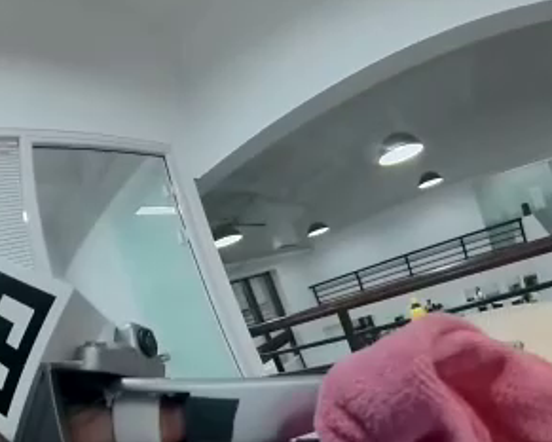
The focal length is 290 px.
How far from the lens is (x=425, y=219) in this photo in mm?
6138

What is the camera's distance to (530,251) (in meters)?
0.979

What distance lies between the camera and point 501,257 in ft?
3.442

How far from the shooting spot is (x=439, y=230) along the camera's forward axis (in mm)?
5976

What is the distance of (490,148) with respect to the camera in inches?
201.16

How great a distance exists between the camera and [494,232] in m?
5.356

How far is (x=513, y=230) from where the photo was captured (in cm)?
513.7

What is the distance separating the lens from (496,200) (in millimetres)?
5390
